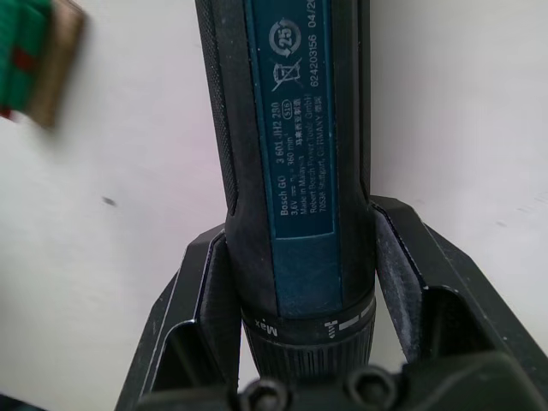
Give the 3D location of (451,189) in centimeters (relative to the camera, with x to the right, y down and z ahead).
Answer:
(5.6, -0.4, 10.4)

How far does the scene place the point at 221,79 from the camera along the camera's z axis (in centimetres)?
6.6

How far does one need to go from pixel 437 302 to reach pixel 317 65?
0.160ft

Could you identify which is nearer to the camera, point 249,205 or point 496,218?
point 249,205

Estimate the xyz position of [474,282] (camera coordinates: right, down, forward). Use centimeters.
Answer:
(3.7, 1.5, 6.1)

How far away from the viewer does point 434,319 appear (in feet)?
0.203

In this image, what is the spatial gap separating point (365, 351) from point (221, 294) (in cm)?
4.5

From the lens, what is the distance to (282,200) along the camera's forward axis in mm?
69

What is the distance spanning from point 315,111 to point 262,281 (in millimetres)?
39

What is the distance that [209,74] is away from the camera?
0.070m

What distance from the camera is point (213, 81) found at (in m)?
0.068

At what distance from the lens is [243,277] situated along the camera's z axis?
0.080m

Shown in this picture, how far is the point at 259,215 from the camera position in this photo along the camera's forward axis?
0.071 m

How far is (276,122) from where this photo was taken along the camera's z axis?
6.4 centimetres

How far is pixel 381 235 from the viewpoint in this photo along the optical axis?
0.079m

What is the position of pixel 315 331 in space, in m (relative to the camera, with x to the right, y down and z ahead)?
(0.010, 0.031, 0.079)

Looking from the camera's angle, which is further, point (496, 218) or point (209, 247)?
point (496, 218)

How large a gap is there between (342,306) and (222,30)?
0.064 m

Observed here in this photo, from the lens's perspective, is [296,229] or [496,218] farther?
[496,218]
